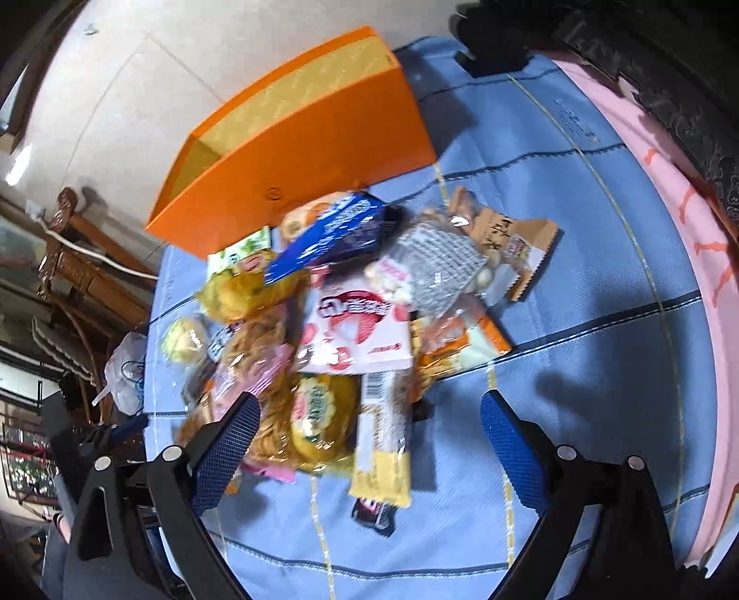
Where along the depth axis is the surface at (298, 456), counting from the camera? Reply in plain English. From the viewpoint of this photo, the surface at (298, 456) is 19.5cm away.
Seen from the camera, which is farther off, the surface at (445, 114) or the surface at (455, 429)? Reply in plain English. Between the surface at (445, 114) and the surface at (455, 429), the one lying at greater depth is the surface at (445, 114).
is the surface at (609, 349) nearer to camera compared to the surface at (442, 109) Yes
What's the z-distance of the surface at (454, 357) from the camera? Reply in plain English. The camera is separated from the surface at (454, 357) by 18.2cm.
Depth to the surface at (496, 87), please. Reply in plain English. In this image, the depth of the surface at (496, 87) is roughly 24.7cm.
